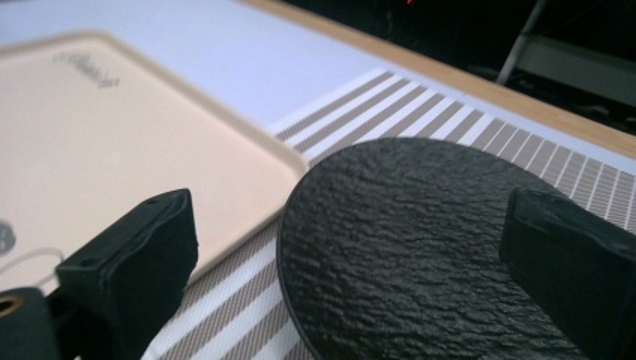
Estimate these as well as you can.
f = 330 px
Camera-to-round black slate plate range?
204 mm.
